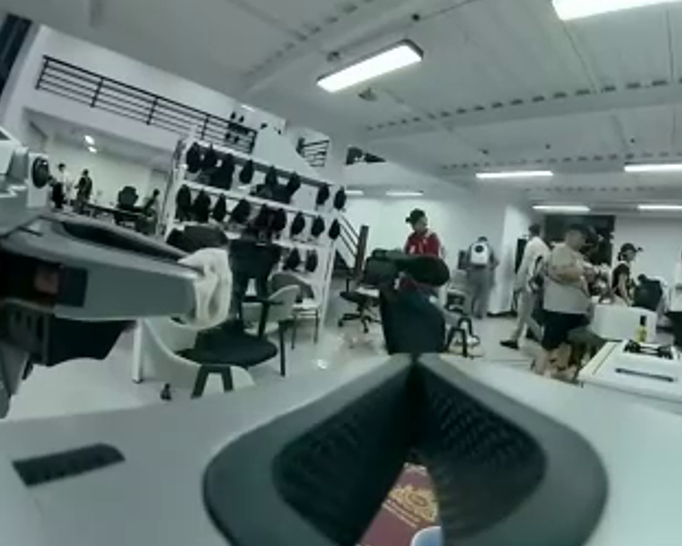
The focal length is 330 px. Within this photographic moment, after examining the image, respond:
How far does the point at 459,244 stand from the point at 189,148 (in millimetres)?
3822

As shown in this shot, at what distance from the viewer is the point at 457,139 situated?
4102mm

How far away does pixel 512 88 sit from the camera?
101.60 inches

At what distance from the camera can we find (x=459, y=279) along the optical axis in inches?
190.09

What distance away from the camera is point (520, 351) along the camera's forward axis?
385.2 cm

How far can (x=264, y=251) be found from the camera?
10.863 ft

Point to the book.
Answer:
(402,514)

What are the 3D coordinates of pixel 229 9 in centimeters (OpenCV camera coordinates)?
(-108.0, -215.3, 227.2)

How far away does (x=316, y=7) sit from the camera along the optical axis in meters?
2.07

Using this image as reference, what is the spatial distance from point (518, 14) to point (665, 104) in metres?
1.59

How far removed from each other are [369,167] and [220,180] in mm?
2490

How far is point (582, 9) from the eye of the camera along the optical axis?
99.5 cm

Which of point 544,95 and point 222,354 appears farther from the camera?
point 544,95

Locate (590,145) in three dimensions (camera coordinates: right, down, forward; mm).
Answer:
(3267, -1572, 3313)

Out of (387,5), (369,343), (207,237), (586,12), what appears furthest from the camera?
(369,343)

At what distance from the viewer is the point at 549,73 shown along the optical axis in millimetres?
2135

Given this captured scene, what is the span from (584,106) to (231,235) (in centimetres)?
371.2

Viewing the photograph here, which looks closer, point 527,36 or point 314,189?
point 527,36
